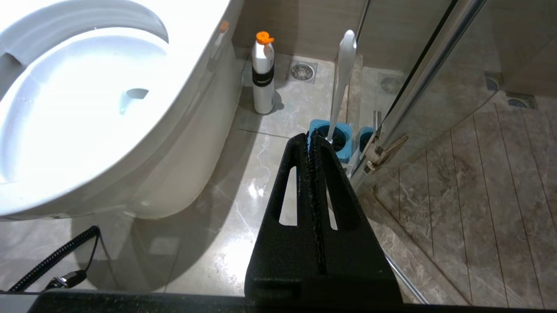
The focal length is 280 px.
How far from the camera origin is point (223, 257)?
2.253 feet

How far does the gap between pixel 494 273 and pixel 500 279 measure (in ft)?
0.054

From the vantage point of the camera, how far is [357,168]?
57.7 centimetres

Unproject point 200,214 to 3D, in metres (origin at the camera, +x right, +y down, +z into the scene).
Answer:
(-0.205, 0.152, 0.734)

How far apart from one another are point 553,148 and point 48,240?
1446mm

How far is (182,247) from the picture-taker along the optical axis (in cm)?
69.8

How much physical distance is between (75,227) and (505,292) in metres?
1.067

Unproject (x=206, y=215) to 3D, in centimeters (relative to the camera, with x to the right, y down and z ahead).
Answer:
(-18.8, 15.6, 73.3)

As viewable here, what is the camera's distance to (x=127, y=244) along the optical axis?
703mm

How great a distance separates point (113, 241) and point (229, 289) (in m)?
0.327

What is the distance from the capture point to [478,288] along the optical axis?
25.05 inches

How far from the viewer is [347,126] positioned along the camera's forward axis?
67.5 centimetres

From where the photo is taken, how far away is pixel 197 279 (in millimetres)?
666

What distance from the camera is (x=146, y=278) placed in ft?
2.187

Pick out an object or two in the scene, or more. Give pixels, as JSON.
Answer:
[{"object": "orange cap", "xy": [264, 38]}]
